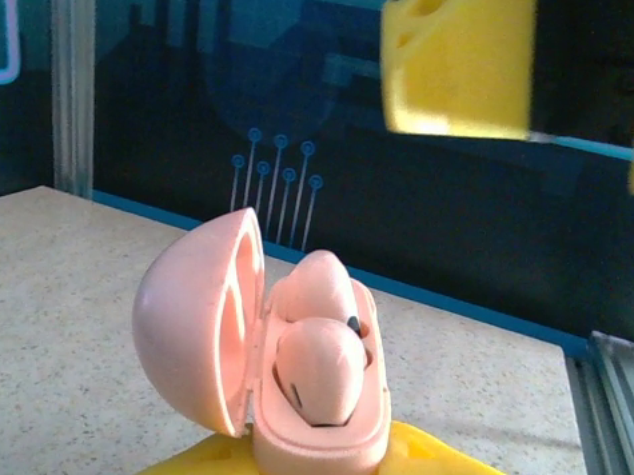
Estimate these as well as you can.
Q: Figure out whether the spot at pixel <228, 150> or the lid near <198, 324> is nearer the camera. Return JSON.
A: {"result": "lid near <198, 324>"}
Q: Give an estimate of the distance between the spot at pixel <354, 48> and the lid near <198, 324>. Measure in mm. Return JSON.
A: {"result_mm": 589}
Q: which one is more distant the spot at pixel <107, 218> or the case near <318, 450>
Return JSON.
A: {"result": "spot at pixel <107, 218>"}
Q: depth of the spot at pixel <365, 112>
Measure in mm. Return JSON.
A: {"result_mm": 622}
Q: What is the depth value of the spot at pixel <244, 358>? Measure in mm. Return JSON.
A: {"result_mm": 81}
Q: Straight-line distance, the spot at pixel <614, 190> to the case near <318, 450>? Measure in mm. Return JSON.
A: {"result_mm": 588}
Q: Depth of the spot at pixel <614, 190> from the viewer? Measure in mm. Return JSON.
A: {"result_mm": 556}
